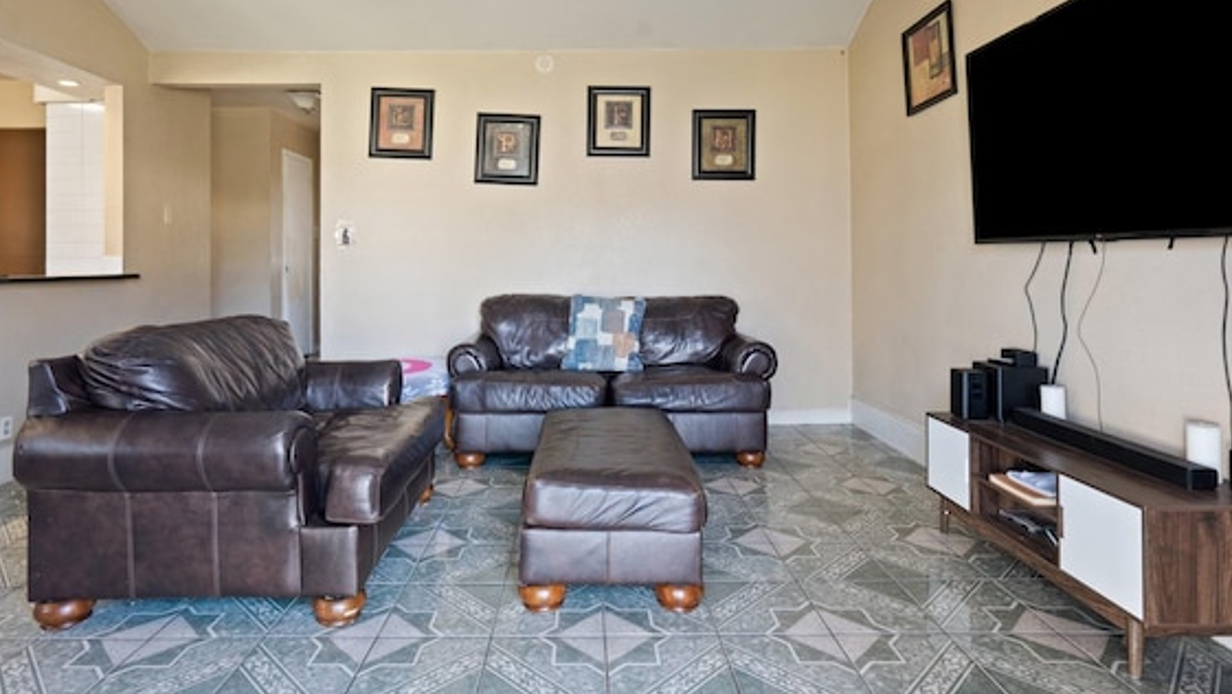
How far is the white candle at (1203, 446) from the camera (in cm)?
167.0
